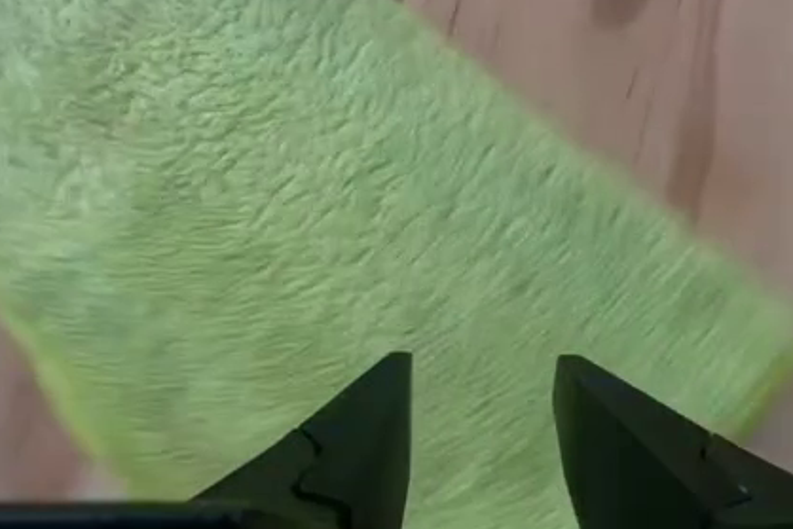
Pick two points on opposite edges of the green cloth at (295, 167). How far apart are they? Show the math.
Physical size ≈ 14.4 cm
Endpoints: (84, 445), (411, 17)
Size in the image = √((411 − 84)² + (445 − 17)²) = 539 px
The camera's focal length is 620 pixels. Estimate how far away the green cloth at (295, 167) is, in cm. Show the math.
Depth = focal length × physical size / size in the image = 620 × 14.4 / 539 = 16.6 cm
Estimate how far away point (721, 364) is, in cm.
15.4
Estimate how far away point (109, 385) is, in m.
0.15
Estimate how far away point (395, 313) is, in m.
0.16
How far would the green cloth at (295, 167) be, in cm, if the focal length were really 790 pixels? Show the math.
Depth = focal length × physical size / size in the image = 790 × 14.4 / 539 = 21.1 cm
